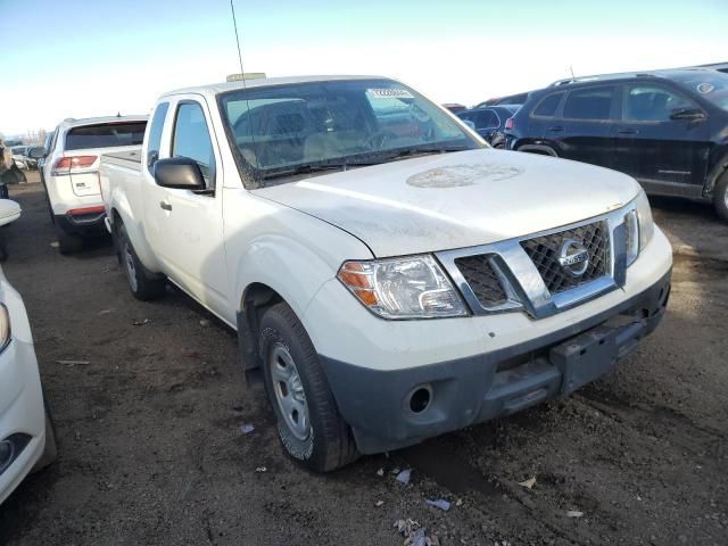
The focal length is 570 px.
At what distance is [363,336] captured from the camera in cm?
204

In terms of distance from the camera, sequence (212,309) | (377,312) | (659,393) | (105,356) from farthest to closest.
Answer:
1. (105,356)
2. (212,309)
3. (659,393)
4. (377,312)

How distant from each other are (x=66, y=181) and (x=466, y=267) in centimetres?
699

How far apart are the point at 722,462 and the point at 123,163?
509cm

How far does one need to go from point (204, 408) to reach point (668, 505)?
2473 mm

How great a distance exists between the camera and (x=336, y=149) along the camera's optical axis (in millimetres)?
3266

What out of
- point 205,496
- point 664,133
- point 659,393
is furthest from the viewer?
point 664,133

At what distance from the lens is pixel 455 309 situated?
210 centimetres

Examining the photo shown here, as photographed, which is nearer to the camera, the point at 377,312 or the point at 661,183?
the point at 377,312

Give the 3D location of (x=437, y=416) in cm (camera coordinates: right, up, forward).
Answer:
(27, -54, 213)

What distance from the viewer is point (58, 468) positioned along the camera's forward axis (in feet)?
9.61

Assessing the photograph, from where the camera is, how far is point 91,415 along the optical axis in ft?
11.3

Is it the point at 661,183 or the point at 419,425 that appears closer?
the point at 419,425

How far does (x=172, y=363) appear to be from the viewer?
4160 mm

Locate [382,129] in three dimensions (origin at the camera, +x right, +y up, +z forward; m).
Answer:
(0.12, 0.90, 3.54)

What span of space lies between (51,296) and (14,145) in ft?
119

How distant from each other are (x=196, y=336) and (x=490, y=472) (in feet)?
9.45

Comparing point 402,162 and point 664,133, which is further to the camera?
point 664,133

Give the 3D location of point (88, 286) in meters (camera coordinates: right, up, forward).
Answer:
(-3.15, -0.15, 6.50)

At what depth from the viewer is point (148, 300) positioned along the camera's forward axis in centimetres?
562

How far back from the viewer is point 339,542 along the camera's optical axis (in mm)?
2270

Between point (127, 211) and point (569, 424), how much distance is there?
12.9 ft

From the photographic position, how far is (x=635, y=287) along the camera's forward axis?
2523 millimetres
